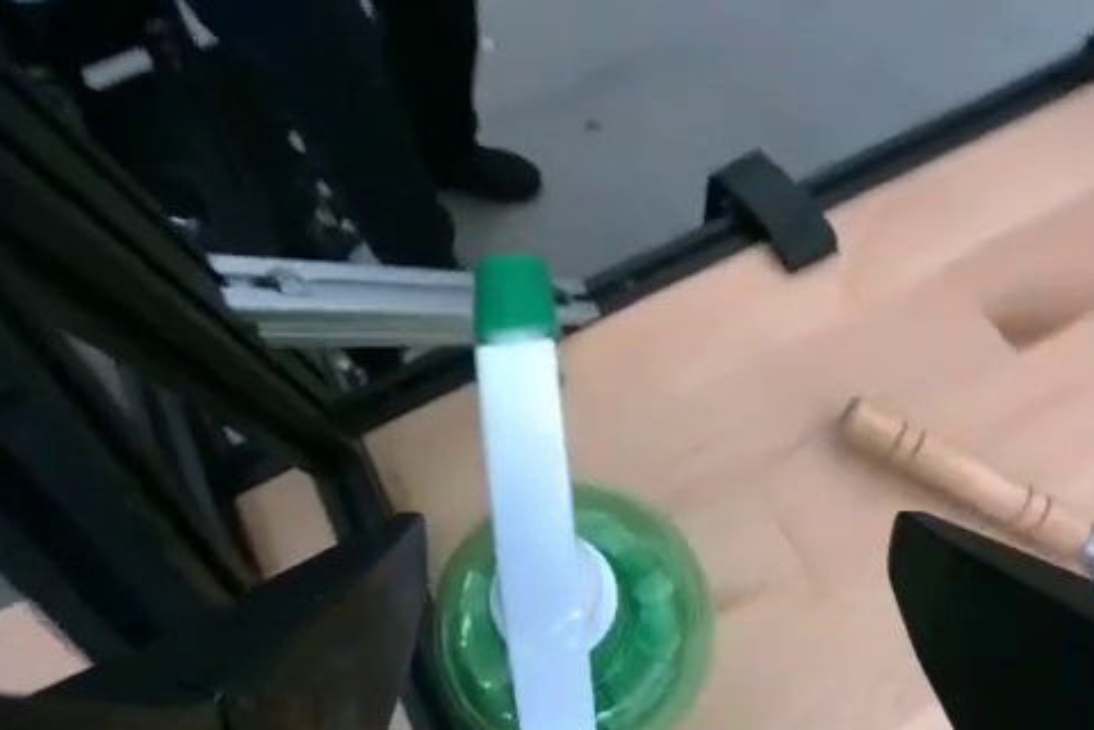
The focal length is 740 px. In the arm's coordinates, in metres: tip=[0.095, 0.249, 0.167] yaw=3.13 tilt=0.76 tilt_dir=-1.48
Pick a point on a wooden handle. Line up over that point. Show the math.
Wooden handle: at (1022, 509)
Where the gripper would land: (656, 648)
Offset right in the image ≈ 0.134 m
Offset up in the image ≈ 0.047 m
Image right, in the arm's axes = (cos(yaw), sin(yaw)) = (cos(3.13), sin(3.13)) = (-1.000, 0.012)
Image up, in the arm's axes = (-sin(yaw), cos(yaw)) = (-0.012, -1.000)
Move = offset right · image right + offset up · image up = 0.134 · (-1.000, 0.012) + 0.047 · (-0.012, -1.000) = (-0.135, -0.045) m
Target = tip + move = (0.095, 0.249) + (-0.135, -0.045) = (-0.040, 0.204) m
Length of the move = √((-0.135)² + (-0.045)²) = 0.142 m
Lined up before moving (within 0.02 m)? 0.142 ≥ 0.02, so no
